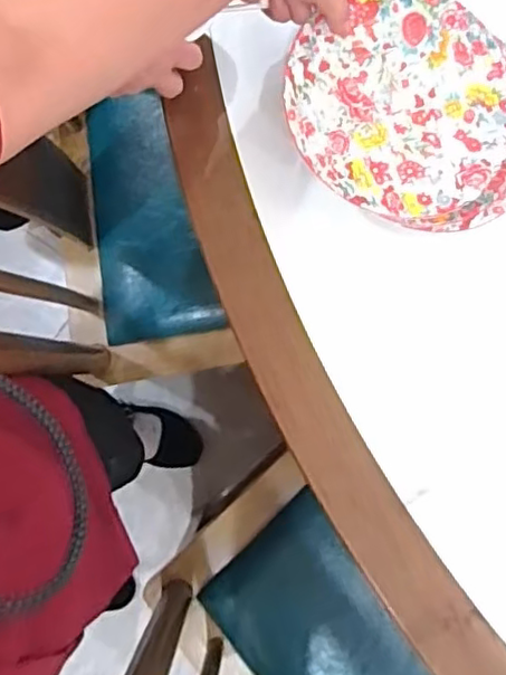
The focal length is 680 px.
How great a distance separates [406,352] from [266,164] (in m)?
0.20

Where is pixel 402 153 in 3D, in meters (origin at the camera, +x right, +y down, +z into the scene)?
(0.130, -0.159, 0.560)

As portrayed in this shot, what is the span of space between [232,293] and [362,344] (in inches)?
4.74

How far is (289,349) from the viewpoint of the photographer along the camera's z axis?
1.959ft

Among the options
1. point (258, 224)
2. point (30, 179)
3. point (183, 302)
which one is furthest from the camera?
point (183, 302)

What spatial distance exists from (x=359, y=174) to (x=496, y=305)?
0.16 m

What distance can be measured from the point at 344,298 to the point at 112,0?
1.057 feet

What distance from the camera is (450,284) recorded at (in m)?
0.58

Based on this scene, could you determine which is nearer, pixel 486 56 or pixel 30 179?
pixel 486 56

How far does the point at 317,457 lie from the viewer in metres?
0.58

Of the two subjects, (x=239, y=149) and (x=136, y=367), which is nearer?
(x=239, y=149)

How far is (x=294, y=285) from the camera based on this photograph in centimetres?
60.6

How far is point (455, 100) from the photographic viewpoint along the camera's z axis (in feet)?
1.84

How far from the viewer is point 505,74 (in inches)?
21.85

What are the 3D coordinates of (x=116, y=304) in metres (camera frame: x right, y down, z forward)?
(-0.171, -0.049, 0.881)

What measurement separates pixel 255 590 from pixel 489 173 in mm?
562

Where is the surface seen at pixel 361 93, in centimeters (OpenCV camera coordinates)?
(9.4, -21.1, 55.2)

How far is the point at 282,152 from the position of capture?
23.60 inches

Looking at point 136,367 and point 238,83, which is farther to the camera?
point 136,367

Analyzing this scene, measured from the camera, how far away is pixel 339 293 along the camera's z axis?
23.60 inches

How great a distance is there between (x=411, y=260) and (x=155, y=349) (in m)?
0.41

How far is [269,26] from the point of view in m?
0.60

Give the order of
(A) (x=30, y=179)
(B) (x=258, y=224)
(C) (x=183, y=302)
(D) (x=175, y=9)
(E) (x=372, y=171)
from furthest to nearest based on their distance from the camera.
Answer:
(C) (x=183, y=302) > (A) (x=30, y=179) > (B) (x=258, y=224) > (E) (x=372, y=171) > (D) (x=175, y=9)
